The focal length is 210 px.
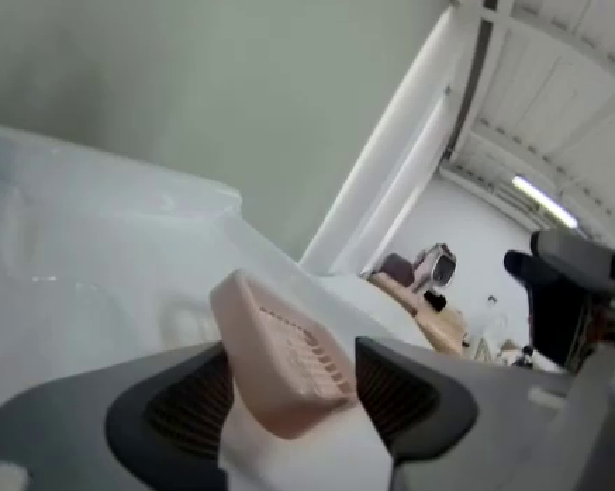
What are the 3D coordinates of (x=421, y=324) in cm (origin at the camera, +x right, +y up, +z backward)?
(96.6, -66.7, -163.5)

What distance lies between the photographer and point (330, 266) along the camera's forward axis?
1.13m

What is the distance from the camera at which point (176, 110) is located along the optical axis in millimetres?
293

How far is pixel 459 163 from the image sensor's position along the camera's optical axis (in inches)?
136.80

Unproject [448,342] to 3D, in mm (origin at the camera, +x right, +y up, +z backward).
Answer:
(1175, -809, -1518)

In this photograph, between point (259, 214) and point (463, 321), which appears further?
point (463, 321)

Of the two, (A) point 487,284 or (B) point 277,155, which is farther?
(A) point 487,284

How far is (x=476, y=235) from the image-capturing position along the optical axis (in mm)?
3652

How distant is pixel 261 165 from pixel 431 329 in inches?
71.96

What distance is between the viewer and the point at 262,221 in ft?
2.31

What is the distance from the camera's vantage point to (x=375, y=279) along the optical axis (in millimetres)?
1897

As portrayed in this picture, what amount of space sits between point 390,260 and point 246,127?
2.30 metres

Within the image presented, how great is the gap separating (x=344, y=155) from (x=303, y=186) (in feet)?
0.92

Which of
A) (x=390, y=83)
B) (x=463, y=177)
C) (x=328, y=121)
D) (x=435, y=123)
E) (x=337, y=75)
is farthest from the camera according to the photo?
(x=463, y=177)

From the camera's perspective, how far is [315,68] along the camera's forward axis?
0.47 metres

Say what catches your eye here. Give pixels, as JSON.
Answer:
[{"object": "soap dish", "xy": [276, 352]}]

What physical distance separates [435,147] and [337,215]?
64.26 inches

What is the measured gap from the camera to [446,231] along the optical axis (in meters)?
3.86
